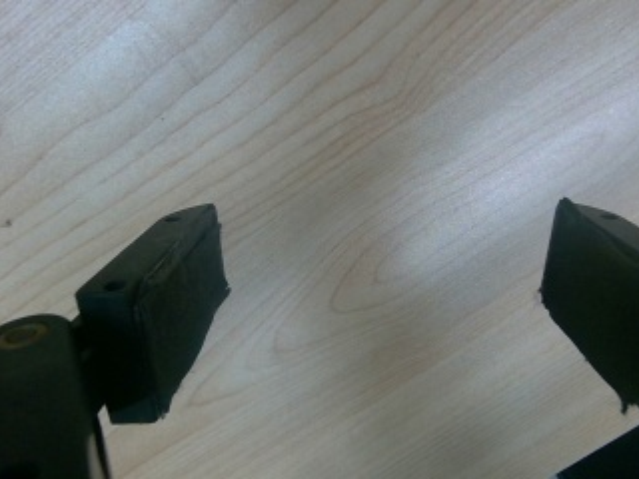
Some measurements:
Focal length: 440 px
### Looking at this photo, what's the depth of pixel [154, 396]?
About 77 millimeters.

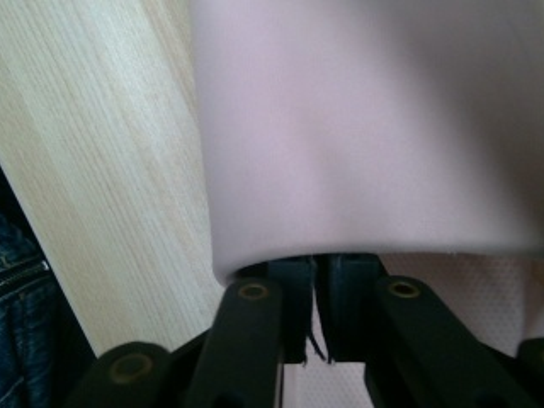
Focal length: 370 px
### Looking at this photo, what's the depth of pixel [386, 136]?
About 81 millimeters.

